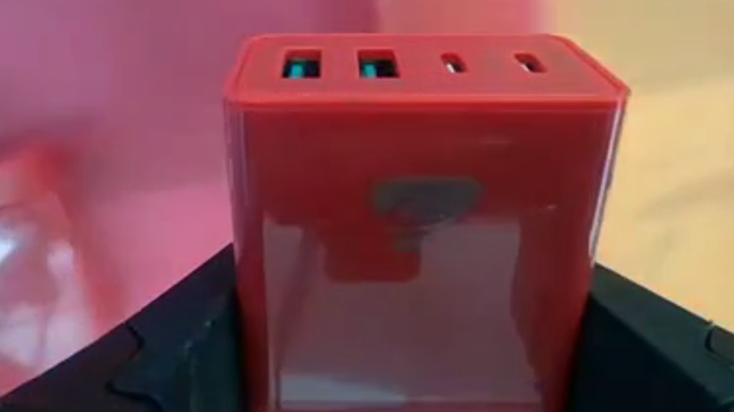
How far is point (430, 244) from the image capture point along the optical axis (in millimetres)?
78

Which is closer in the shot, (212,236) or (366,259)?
(366,259)

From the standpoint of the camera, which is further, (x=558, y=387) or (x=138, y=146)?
(x=138, y=146)

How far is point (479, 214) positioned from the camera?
7.6cm

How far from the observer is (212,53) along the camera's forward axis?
0.170 metres

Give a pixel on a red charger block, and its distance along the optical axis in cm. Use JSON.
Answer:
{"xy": [424, 236], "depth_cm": 7.7}

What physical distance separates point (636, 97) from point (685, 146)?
2.8 centimetres

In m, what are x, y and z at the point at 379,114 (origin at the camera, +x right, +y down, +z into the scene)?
(0.001, -0.010, 0.070)

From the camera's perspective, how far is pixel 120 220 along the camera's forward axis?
17.5cm

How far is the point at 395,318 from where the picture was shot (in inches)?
3.25

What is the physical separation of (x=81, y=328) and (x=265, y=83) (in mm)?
136

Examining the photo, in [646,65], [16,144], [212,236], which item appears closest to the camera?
[16,144]

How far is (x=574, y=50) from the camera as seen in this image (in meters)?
0.085

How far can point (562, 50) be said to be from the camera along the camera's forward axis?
0.279ft

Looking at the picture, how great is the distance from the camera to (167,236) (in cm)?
18.0

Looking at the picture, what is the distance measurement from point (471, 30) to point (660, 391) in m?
0.139

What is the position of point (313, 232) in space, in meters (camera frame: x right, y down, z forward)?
(-0.007, 0.003, 0.077)
